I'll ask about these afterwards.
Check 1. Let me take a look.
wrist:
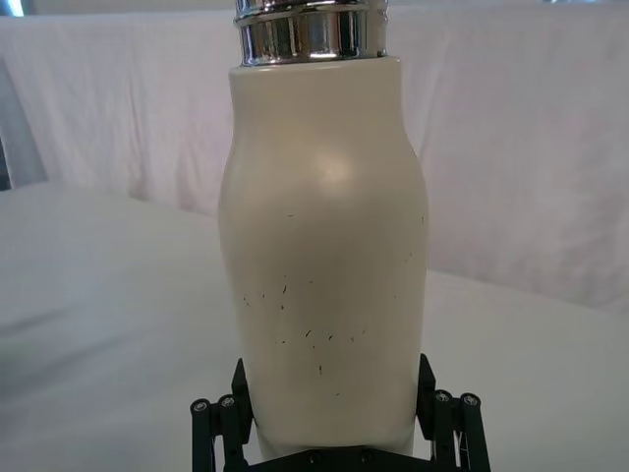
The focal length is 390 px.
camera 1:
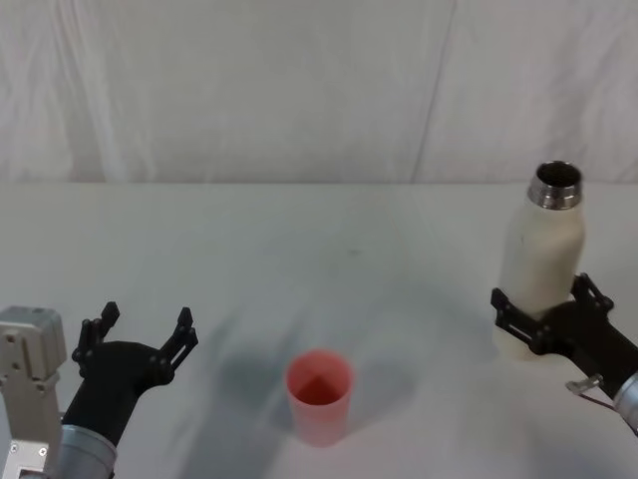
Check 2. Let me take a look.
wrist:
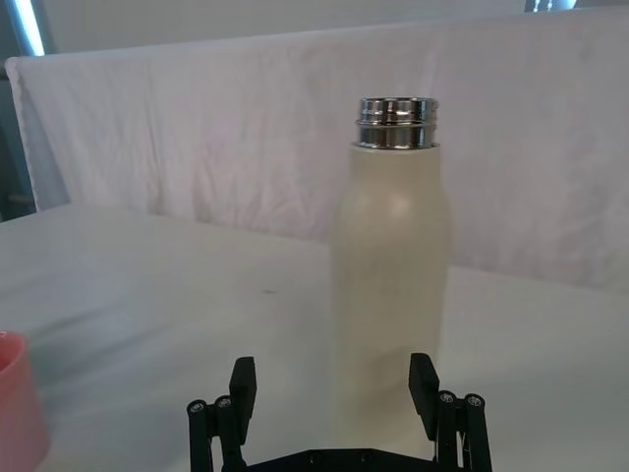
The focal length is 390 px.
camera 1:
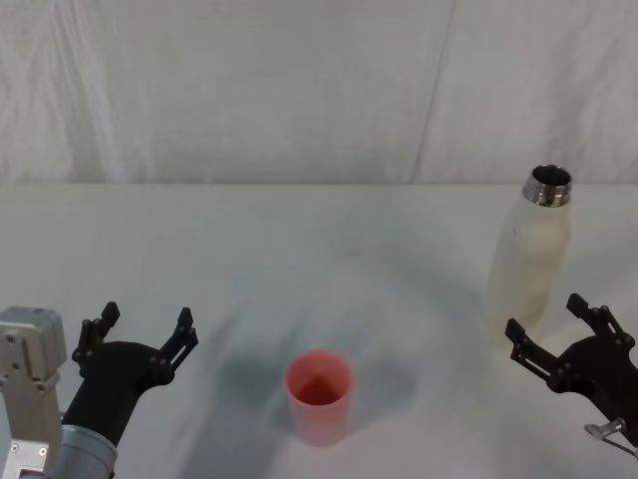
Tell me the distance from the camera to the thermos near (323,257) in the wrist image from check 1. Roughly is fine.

0.10 m

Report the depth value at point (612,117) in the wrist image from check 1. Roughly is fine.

0.40 m

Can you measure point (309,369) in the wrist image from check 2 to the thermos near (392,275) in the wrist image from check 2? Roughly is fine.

0.18 m

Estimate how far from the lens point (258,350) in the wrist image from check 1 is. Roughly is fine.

0.13 m

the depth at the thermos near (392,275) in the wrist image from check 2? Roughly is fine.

0.19 m

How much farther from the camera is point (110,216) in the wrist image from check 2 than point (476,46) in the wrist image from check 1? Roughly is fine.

0.34 m

